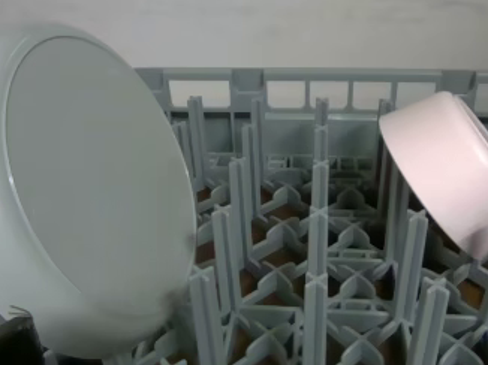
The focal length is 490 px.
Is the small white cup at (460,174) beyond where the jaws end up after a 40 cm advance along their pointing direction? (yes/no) no
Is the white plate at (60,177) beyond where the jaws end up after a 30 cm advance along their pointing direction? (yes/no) no
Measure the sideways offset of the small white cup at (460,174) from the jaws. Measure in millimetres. 112 to the right
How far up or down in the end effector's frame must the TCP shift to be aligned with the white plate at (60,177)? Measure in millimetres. 25 down
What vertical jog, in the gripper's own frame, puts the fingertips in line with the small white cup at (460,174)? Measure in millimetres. 54 down
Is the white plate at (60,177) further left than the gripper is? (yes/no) yes
